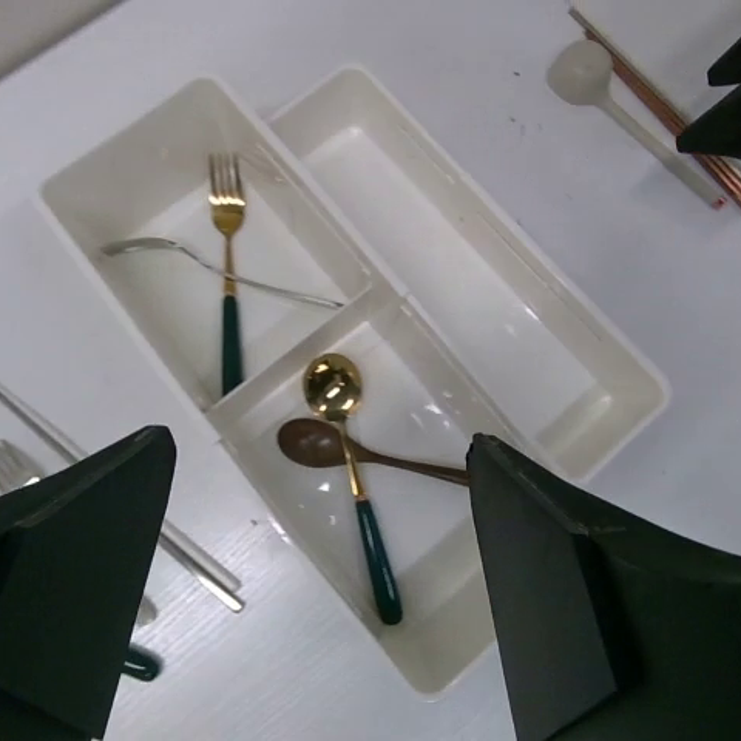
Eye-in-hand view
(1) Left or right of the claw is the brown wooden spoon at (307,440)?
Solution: left
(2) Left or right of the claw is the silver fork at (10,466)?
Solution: left
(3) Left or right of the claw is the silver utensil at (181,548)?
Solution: left
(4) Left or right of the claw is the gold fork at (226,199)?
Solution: left
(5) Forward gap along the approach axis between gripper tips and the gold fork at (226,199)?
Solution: 30.9 centimetres
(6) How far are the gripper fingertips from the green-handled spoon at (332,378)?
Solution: 25.6 centimetres
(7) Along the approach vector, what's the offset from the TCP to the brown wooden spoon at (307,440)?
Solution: 14.5 centimetres
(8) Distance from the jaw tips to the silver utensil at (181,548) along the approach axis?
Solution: 8.8 centimetres
